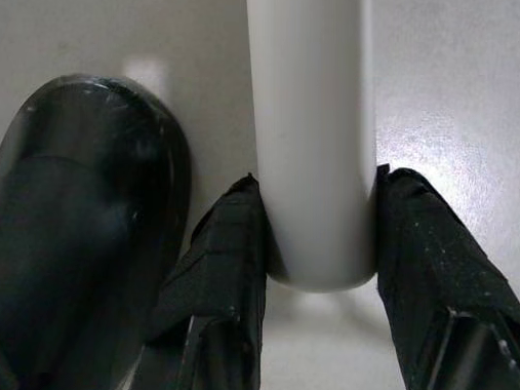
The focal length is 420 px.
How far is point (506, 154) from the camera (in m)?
0.143
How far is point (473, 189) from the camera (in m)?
0.144
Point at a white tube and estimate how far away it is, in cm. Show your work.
Position in the image: (309, 87)
Edges: (253, 103), (372, 98)
Span in pixels = sqrt((372 - 253)^2 + (103 - 98)^2) = 119 px
Physical span: about 2.3 cm
Distance from the camera = focal length * physical span / span in pixels = 420 * 2.3 / 119 = 8.1 cm
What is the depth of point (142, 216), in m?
0.138
